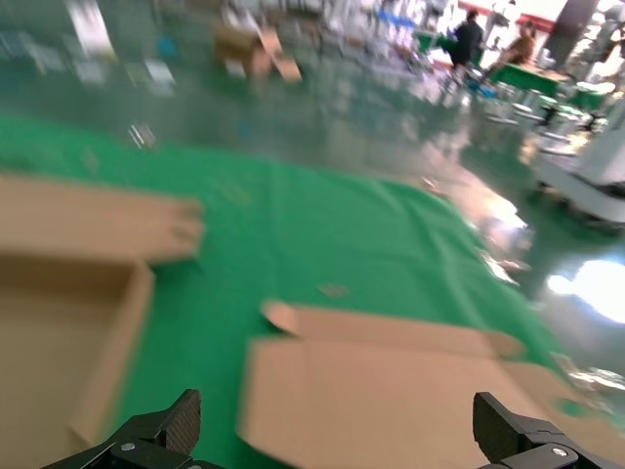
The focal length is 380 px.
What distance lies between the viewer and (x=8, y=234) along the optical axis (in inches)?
15.17

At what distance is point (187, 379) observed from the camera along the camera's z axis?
0.346 meters

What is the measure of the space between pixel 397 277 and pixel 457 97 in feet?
20.999

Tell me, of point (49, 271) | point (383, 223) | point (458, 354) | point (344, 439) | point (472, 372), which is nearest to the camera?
point (344, 439)

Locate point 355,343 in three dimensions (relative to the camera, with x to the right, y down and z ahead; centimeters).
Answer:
(4.4, 11.4, 41.2)

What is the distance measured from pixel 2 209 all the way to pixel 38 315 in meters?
0.170

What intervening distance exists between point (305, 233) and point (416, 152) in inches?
131.45

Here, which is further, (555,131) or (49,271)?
(555,131)

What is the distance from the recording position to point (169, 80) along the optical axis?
3.496 m

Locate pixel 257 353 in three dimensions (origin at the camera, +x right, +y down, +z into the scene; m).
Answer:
(-0.052, 0.106, 0.348)

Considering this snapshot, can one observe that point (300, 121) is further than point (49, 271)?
Yes

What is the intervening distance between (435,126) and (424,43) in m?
2.484

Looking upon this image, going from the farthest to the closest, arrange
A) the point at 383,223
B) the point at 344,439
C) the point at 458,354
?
the point at 383,223 → the point at 458,354 → the point at 344,439

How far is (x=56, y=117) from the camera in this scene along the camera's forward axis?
2.395m

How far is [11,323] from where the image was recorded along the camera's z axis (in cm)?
34.9

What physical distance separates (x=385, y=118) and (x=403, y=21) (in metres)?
2.890

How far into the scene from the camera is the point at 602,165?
274.6cm

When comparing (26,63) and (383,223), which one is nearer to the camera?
(383,223)

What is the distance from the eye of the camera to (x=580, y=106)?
4.176 meters

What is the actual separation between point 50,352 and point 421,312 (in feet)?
1.330

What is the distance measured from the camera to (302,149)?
9.834 feet

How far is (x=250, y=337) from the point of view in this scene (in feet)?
1.314

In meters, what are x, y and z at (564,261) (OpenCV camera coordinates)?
(1.665, 0.162, 2.521)
